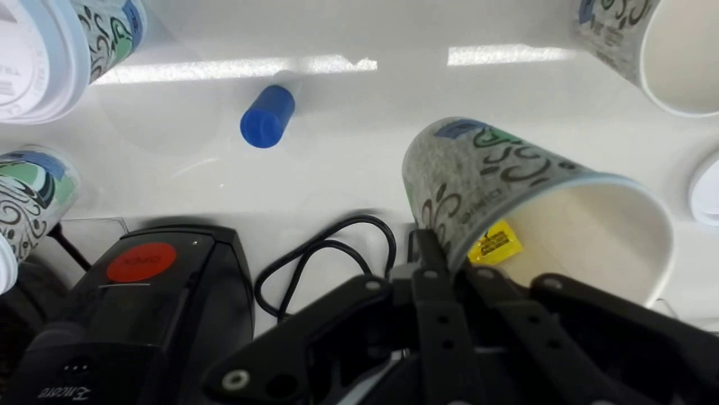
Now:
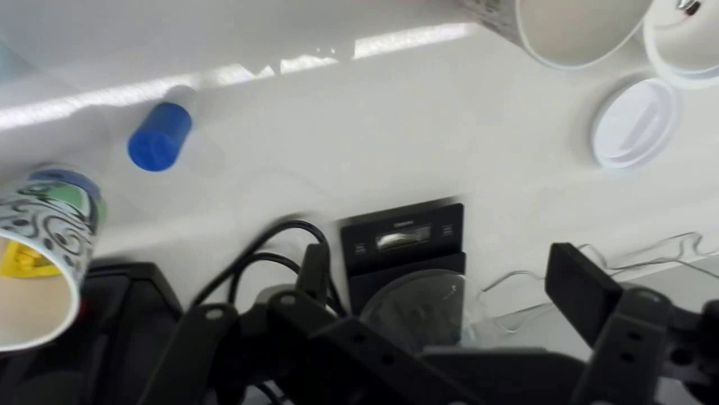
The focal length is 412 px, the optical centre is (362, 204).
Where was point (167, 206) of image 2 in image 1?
[256, 180]
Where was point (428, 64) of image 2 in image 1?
[529, 87]
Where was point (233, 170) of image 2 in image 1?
[322, 158]
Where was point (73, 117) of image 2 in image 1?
[196, 88]
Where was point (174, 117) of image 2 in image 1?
[282, 100]
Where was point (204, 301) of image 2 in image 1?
[270, 274]
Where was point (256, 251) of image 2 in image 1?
[327, 237]
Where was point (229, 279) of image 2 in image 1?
[298, 258]
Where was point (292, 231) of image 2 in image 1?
[363, 225]
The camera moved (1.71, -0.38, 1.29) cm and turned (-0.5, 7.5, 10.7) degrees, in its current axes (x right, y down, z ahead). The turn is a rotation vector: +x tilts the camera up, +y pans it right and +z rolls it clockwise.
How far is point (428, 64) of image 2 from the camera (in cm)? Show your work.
Match in image 1: (529, 87)
Lens distortion: small
With the camera's turn undone = (529, 87) rotated by (0.5, -7.5, -10.7) degrees = (446, 65)
Parallax in x = 446 - 428 = 18 px
Pixels from centre = 446 - 362 = 84 px
Depth = (focal length × move right - pixels from centre × move ahead) / parallax = (412 × 1.71 - 84 × 1.29) / 18 = (704.52 - 108.36) / 18 = 596.16 / 18 = 33.1 cm
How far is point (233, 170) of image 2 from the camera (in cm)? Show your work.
Match in image 1: (322, 158)
Lens distortion: small
With the camera's turn undone = (322, 158) rotated by (0.5, -7.5, -10.7) degrees = (258, 167)
Parallax in x = 258 - 233 = 25 px
Pixels from centre = 258 - 362 = -104 px
Depth = (focal length × move right - pixels from centre × move ahead) / parallax = (412 × 1.71 - (-104) × 1.29) / 25 = (704.52 - (-134.16)) / 25 = 838.68 / 25 = 33.5 cm
